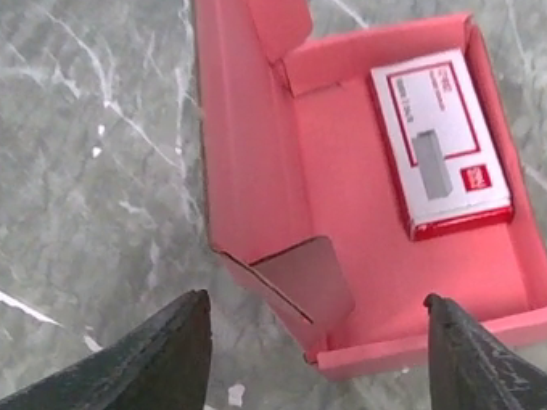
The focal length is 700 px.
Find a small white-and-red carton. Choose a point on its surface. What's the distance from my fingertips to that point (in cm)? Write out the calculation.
Where the fingertips would meet: at (318, 309), depth ≈ 14.9 cm
Small white-and-red carton: at (451, 176), depth ≈ 25.5 cm
Forward = object depth − fingertip depth = 25.5 − 14.9 = 10.6 cm
Right of the fingertips ≈ 4.4 cm
Down from the fingertips ≈ -3.6 cm
Distance = √(forward² + right² + down²) = √(10.6² + 4.4² + (-3.6)²) = 12.0 cm
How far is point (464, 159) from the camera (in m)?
0.257
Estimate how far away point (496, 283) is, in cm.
25.4
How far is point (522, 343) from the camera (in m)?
0.236
